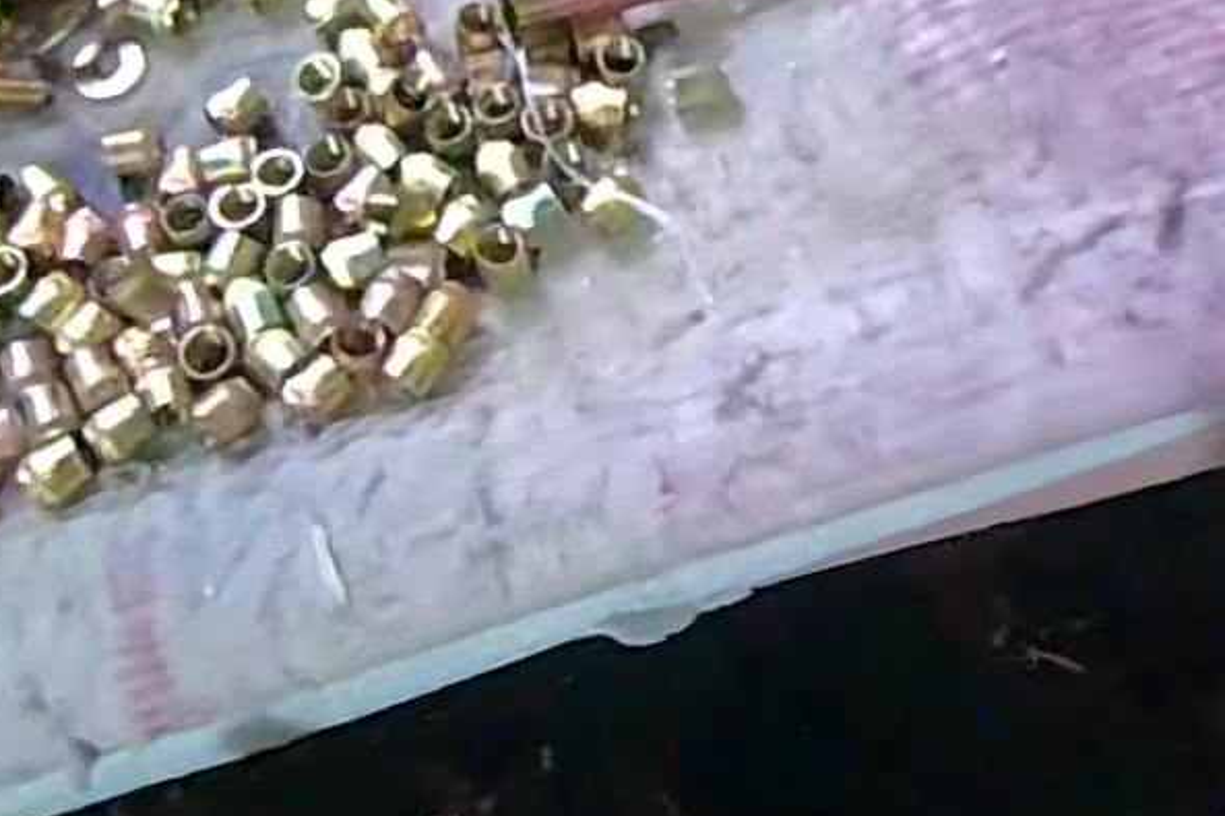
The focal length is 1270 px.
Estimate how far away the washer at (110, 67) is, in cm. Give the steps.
Opposite edges: (73, 70), (148, 70)
True size ≈ 1.9 cm
Apparent size = 148 - 73 = 75 px
Distance from the camera = focal length * true size / apparent size = 1270 * 1.9 / 75 = 32.2 cm
